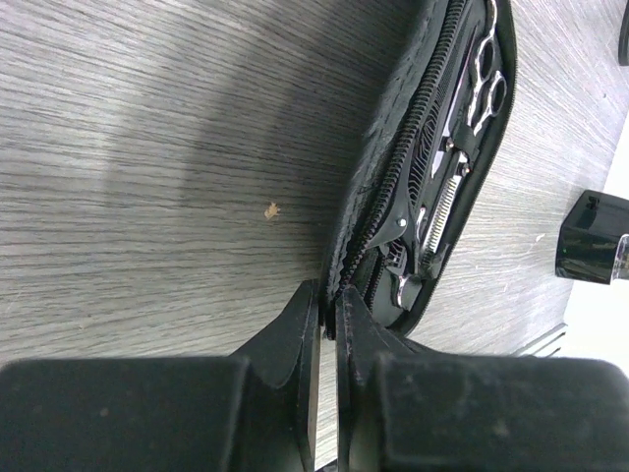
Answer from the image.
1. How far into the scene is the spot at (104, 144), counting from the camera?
~12.7 centimeters
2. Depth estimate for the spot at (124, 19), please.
~12.2 centimeters
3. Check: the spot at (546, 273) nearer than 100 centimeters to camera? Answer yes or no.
Yes
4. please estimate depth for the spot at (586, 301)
~70.3 centimeters
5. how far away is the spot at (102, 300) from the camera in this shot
~13.9 centimeters
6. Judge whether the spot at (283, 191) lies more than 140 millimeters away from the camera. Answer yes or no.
Yes
